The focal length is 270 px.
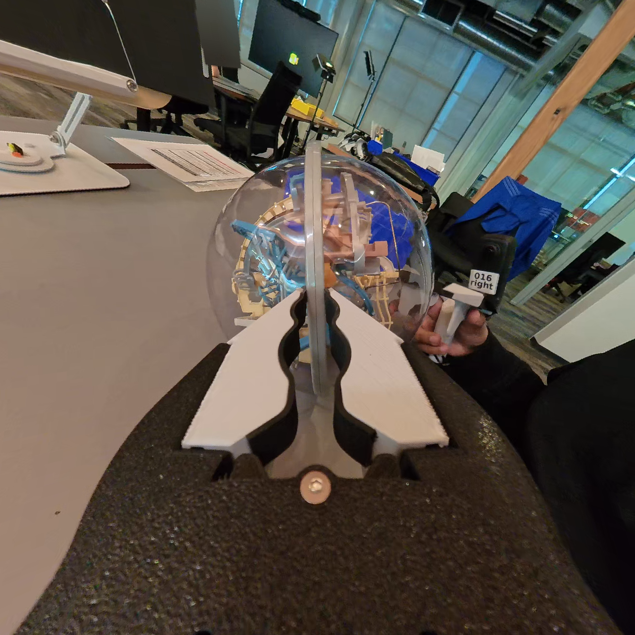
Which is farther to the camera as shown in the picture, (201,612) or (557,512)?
(557,512)

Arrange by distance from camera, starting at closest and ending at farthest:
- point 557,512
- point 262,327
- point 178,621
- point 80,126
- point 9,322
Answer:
point 178,621
point 262,327
point 9,322
point 557,512
point 80,126

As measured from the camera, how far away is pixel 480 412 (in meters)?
0.07

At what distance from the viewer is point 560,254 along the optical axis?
3168 millimetres

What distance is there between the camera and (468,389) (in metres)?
0.44

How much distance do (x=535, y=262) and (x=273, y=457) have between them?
6.33 m

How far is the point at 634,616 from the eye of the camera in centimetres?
18.5

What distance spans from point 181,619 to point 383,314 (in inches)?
5.84

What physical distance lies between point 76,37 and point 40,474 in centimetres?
41.5

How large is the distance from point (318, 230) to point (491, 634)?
13.4 centimetres

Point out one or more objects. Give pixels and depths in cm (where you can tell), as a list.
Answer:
- white base plate (52, 168): 36.4 cm
- printed sheet (192, 161): 61.6 cm
- clear plastic maze ball (275, 240)
- grey ring (313, 213)
- grey desk (103, 309): 25.0 cm

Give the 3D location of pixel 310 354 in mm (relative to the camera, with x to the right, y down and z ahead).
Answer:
(-4, 21, 149)

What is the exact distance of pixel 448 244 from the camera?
6.714 ft

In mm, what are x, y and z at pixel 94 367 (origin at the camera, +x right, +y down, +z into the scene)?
(-175, 39, 209)

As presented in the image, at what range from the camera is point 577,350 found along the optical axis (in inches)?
100.08

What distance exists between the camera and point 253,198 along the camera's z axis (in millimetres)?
170

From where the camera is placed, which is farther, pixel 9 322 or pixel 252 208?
pixel 9 322

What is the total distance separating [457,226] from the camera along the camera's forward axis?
7.139 ft
